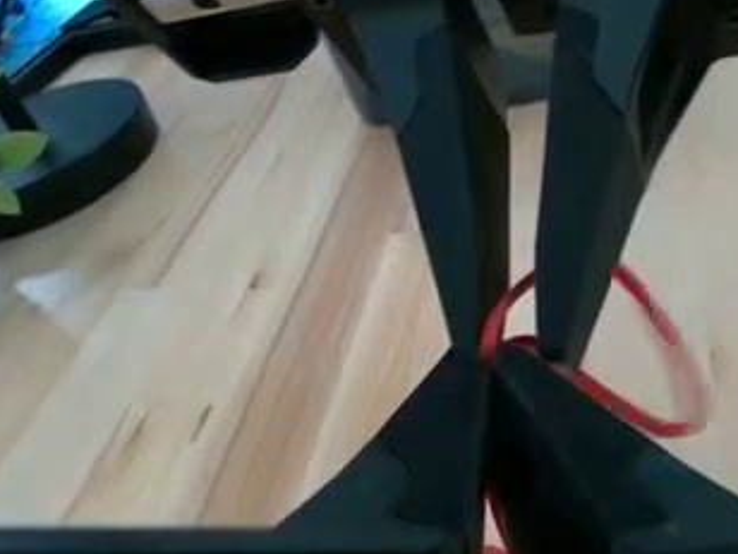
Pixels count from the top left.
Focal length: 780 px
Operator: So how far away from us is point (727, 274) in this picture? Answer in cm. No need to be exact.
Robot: 27
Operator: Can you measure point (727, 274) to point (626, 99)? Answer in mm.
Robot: 193
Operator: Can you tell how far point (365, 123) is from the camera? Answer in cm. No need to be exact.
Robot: 45
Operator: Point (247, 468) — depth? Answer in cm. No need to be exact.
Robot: 27
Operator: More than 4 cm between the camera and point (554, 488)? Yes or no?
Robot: yes
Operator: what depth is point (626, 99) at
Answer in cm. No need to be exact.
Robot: 11
